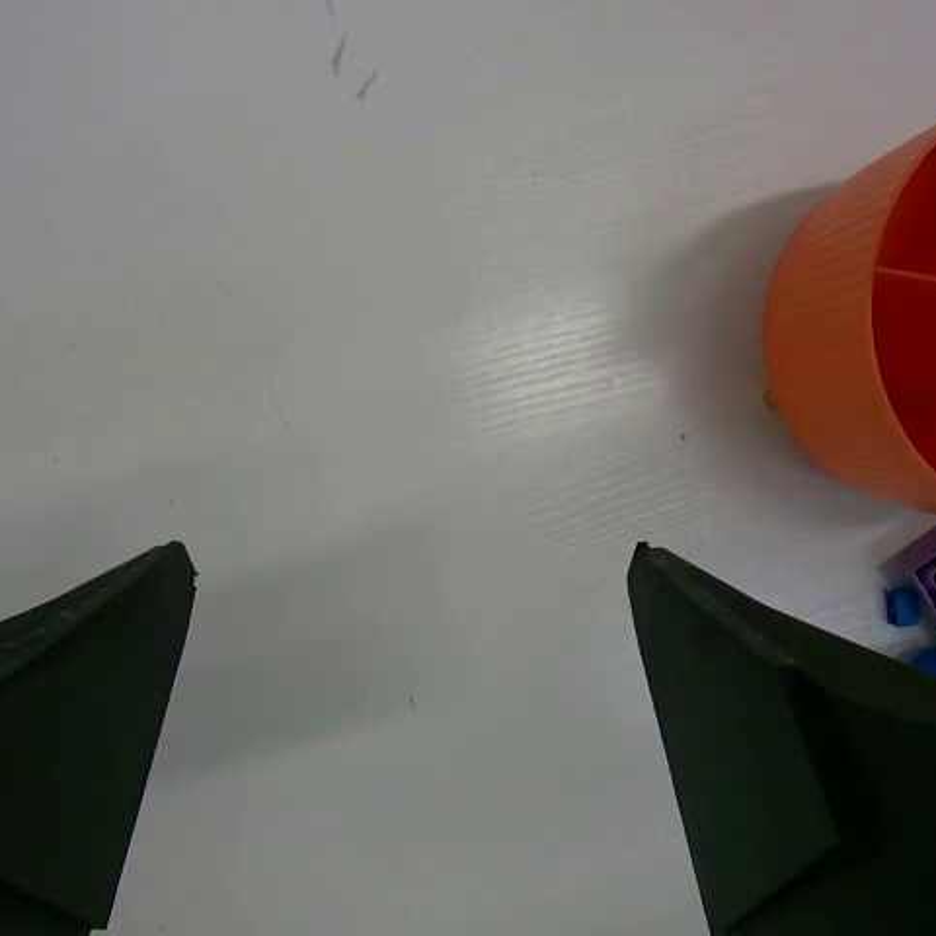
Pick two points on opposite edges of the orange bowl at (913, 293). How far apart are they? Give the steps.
True span ≈ 12.1 cm
Edge pixels: (911, 141), (911, 504)
Span in the image = 504 - 141 = 363 px
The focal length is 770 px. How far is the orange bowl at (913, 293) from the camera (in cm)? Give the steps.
Depth = focal length · true span / span in the image = 770 · 12.1 / 363 = 25.7 cm
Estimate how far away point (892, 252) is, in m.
0.317
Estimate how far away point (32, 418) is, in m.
0.312
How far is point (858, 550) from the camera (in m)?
0.339
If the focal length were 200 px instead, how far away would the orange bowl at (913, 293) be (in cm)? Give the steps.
Depth = focal length · true span / span in the image = 200 · 12.1 / 363 = 6.7 cm
